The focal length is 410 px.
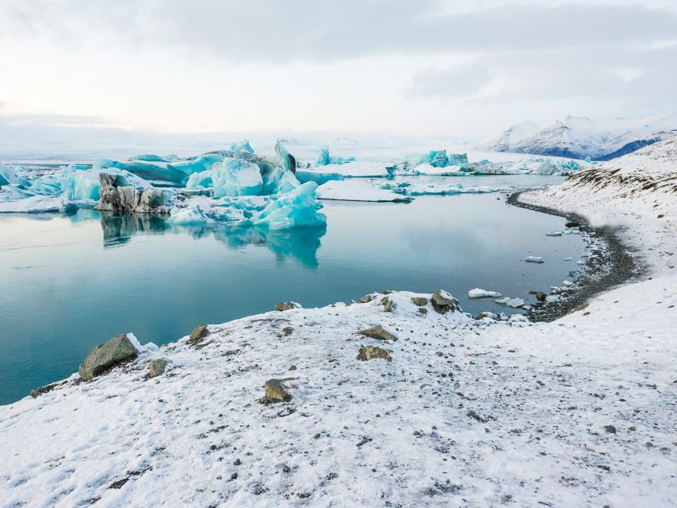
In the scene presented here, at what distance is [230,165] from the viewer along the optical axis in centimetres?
4284

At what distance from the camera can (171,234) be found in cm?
2944

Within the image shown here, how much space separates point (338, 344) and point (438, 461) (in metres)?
3.77

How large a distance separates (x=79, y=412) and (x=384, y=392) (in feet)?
15.4

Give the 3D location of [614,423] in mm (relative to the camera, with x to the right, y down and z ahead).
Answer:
(3179, 1959, 4730)

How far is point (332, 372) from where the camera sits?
21.6 ft

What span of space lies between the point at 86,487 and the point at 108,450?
2.21ft

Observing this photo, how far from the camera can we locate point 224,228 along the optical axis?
3198 centimetres

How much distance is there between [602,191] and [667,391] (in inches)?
1448

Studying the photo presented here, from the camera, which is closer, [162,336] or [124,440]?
[124,440]

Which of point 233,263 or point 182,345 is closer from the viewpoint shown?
point 182,345

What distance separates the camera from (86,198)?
45143 mm

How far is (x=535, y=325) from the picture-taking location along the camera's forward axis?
398 inches

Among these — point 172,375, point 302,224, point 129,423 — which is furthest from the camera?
point 302,224

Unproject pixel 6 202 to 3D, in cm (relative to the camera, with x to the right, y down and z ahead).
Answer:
(-3406, -531, 4131)

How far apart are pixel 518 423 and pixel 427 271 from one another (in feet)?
45.8

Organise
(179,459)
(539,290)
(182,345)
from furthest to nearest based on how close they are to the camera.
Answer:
(539,290) → (182,345) → (179,459)

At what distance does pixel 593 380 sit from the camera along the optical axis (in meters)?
6.01

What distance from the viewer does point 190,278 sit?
1836 cm

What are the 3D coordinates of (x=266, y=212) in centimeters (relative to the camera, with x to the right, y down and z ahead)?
(-588, -338, 3315)

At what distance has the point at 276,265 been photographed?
20927 millimetres

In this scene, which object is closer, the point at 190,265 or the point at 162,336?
the point at 162,336

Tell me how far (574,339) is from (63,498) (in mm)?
8583
